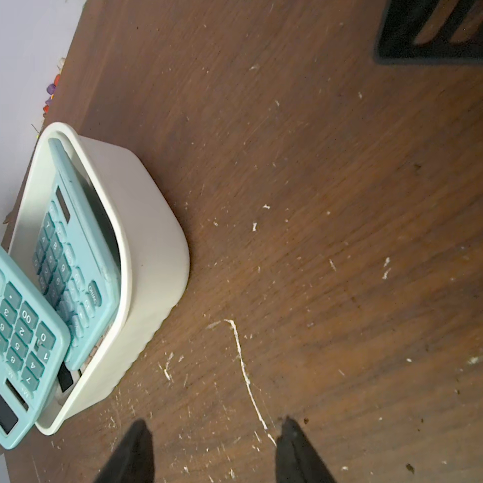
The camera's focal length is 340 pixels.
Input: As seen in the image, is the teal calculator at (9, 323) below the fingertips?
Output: nope
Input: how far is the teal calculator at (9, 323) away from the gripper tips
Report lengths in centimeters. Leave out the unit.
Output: 23.0
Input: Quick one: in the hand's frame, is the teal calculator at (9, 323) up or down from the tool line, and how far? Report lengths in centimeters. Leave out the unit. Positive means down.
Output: 7.6
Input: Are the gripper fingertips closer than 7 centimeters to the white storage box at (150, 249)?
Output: nope
